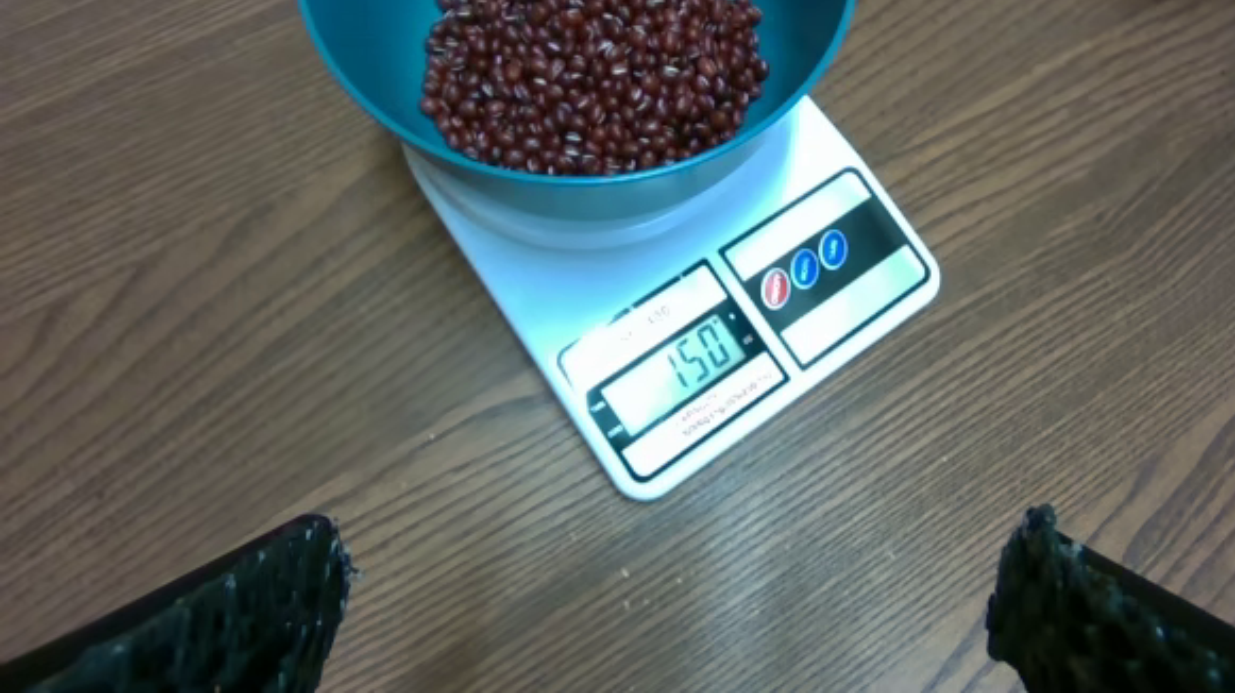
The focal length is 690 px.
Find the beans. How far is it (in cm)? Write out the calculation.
Pixel: (596, 43)
Edges: (426, 53), (759, 53)
Size in pixels = 759 - 426 = 333 px
Physical size ≈ 12.4 cm
Depth = focal length * physical size / size in pixels = 690 * 12.4 / 333 = 25.7 cm
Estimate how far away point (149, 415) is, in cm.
25.4
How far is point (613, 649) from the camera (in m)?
0.240
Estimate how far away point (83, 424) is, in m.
0.252
